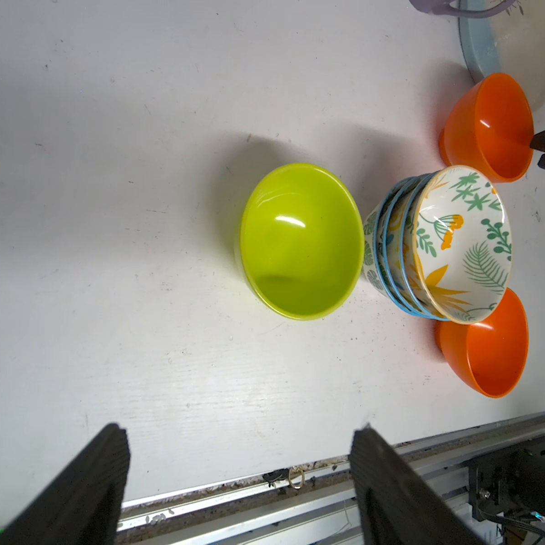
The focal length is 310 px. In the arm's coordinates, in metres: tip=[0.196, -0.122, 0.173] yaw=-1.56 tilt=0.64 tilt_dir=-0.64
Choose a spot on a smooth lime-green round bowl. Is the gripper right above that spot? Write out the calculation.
Smooth lime-green round bowl: at (303, 241)
Spot straight below the gripper: (160, 340)
Error right in the image ≈ 0.122 m
Error up in the image ≈ 0.077 m
Image right, in the arm's axes = (cos(yaw), sin(yaw)) = (cos(-1.56), sin(-1.56)) = (0.011, -1.000)
Image up, in the arm's axes = (-sin(yaw), cos(yaw)) = (1.000, 0.011)
Move = error right · image right + error up · image up = 0.122 · (0.011, -1.000) + 0.077 · (1.000, 0.011) = (0.078, -0.121) m
Goal = tip + move = (0.196, -0.122) + (0.078, -0.121) = (0.274, -0.243) m
Length of the move = √(0.078² + (-0.121)²) = 0.144 m
Lined up (within 0.02 m)? 0.144 ≥ 0.02, so no
